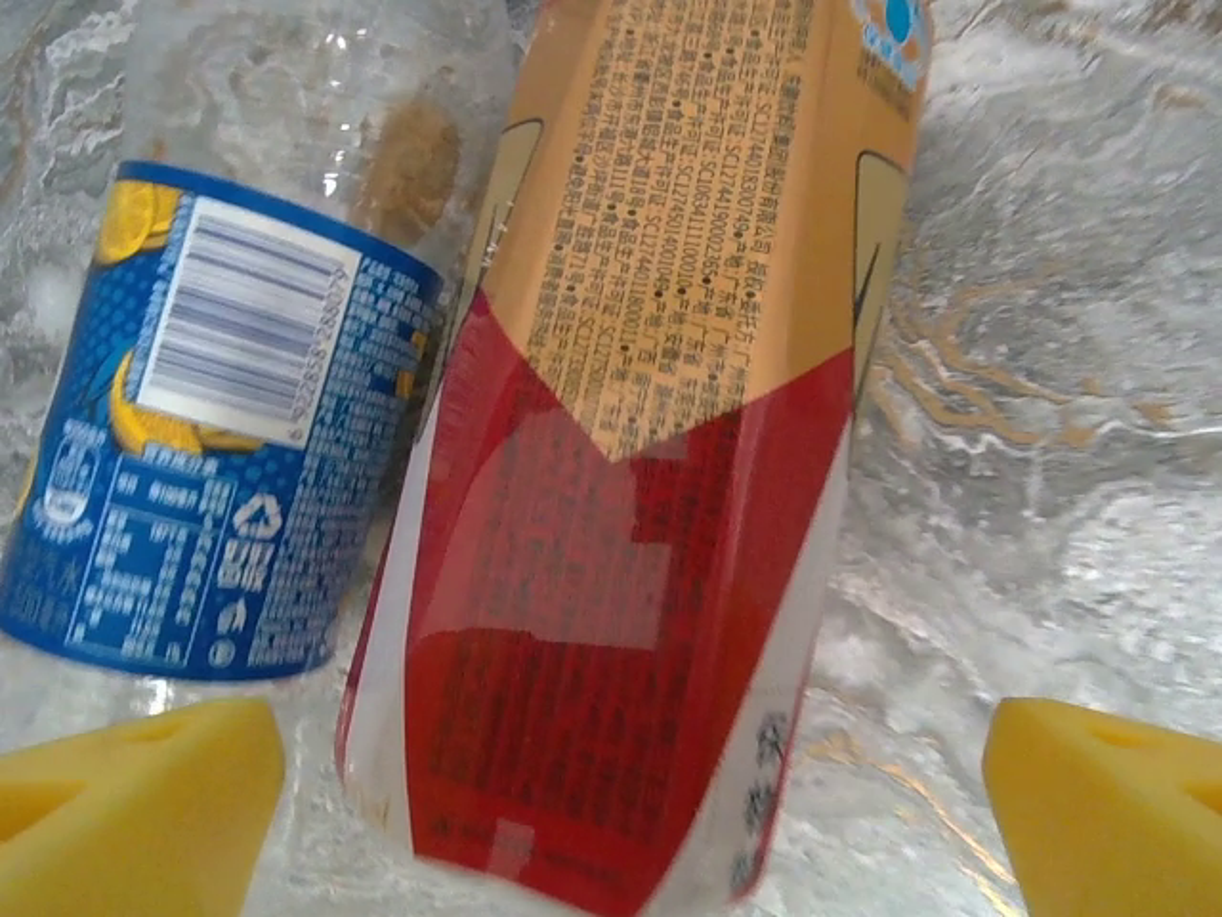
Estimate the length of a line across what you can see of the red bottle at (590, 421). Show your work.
Physical size ≈ 5.8 cm
Endpoints: (439, 390), (845, 475)
Size in pixels = √((845 − 439)² + (475 − 390)²) = 415 px
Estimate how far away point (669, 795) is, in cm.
9.2
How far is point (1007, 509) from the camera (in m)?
0.149
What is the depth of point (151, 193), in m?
0.113
